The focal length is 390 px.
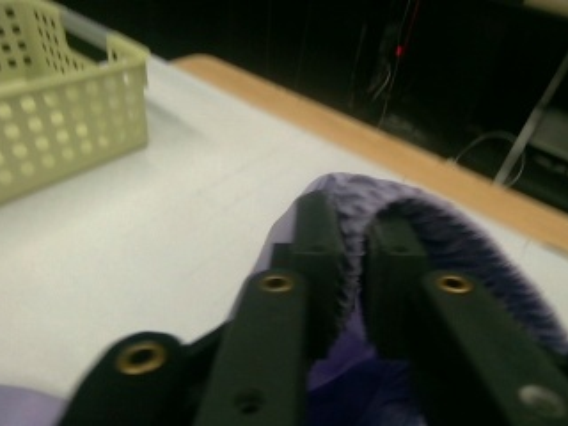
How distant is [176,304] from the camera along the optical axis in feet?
0.801

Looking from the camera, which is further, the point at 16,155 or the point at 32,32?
the point at 32,32

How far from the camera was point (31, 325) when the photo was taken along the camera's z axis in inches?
8.91

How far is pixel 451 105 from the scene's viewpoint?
1.530m

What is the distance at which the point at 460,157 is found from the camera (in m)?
1.596

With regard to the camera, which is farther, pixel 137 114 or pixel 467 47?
pixel 467 47

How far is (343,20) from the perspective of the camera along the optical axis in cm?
143.8

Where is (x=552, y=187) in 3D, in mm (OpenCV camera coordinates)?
(1072, -103, 1455)

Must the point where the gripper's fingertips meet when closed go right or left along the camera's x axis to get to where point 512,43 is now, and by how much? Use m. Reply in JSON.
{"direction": "right", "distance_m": 0.785}

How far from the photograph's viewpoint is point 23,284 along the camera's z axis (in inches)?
9.71

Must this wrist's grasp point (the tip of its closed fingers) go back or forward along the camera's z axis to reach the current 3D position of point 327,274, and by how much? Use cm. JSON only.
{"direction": "back", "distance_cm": 3.5}

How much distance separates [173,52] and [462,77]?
3.518 ft

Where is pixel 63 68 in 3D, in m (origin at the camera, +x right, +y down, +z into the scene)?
(-0.235, -0.155, 0.428)

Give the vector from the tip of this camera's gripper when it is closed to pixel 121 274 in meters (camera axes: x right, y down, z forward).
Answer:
(-0.122, 0.033, 0.147)

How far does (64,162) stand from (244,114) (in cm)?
19.2

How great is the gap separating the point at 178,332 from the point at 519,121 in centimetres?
155.4

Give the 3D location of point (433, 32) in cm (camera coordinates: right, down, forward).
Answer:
(59.9, -71.9, 149.0)

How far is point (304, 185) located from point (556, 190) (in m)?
1.532

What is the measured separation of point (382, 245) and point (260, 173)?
0.285 meters

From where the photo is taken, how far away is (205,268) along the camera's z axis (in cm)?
26.7

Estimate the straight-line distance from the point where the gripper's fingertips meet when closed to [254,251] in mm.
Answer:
178

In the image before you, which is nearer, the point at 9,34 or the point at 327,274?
the point at 327,274

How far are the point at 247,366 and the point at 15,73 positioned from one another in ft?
1.667

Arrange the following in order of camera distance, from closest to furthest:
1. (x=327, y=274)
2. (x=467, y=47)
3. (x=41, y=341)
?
(x=327, y=274), (x=41, y=341), (x=467, y=47)

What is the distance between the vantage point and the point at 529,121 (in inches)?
52.95

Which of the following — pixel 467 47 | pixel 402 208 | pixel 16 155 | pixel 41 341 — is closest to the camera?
pixel 402 208

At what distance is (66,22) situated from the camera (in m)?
0.387
